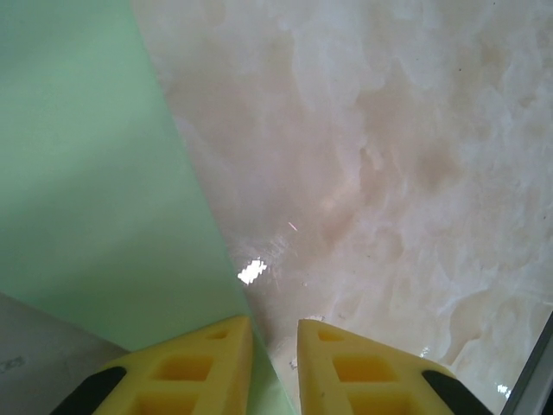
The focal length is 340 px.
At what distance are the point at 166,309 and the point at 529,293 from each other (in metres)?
0.217

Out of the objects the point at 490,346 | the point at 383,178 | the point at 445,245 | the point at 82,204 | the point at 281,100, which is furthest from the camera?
the point at 490,346

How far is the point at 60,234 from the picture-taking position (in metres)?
0.070

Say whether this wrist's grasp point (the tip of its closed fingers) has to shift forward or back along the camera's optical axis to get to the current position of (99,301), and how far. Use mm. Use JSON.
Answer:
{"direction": "back", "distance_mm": 19}

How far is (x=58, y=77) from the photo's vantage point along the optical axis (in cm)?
6.8

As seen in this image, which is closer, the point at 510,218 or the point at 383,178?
the point at 383,178

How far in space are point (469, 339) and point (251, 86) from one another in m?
0.160

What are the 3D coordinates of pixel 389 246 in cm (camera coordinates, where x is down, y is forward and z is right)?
(1.4, 12.7, 4.4)

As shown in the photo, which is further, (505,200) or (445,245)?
(505,200)

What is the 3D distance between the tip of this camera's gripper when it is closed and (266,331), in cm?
0.6

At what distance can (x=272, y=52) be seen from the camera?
0.095 m

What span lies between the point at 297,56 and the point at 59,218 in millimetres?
76

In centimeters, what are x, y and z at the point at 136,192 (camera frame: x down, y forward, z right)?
(-0.4, 7.7, -3.1)

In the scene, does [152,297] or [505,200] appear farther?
[505,200]

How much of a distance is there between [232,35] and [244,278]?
0.212 ft

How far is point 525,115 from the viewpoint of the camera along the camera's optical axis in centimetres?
18.5

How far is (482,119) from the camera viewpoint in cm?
15.9

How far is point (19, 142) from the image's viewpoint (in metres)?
0.065

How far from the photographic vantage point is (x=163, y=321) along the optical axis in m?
0.083

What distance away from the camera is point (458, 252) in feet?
0.507

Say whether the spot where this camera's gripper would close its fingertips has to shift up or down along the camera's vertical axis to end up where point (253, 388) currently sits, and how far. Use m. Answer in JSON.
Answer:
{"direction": "down", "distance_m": 0.018}

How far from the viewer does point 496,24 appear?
0.161 metres

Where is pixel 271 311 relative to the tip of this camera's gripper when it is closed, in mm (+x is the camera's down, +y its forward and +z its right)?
(-5, 6, -1)

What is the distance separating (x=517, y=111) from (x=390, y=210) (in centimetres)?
11.4

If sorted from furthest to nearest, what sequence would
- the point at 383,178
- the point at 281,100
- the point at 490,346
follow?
the point at 490,346
the point at 383,178
the point at 281,100

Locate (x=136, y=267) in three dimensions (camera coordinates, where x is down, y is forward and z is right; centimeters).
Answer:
(1.3, 7.8, -3.1)
